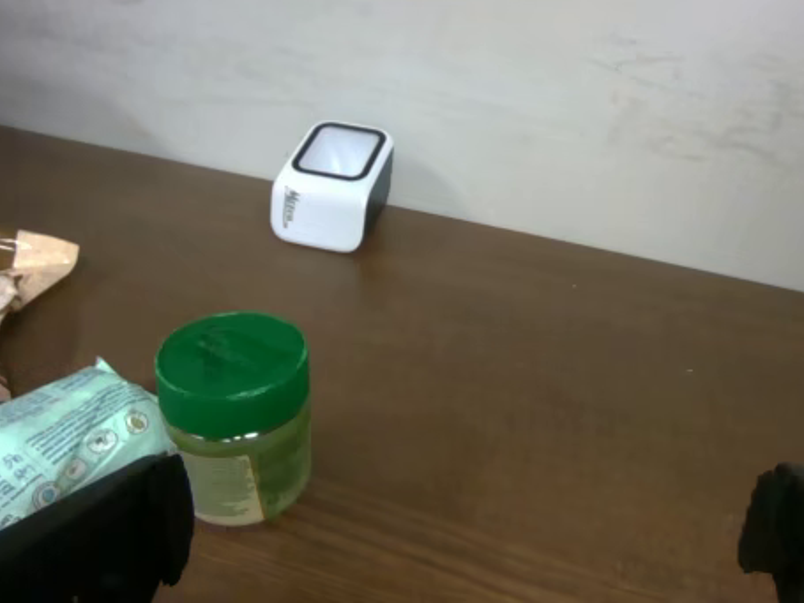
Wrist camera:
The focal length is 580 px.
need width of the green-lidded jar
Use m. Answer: 0.060 m
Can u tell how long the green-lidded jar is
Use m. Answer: 0.100 m
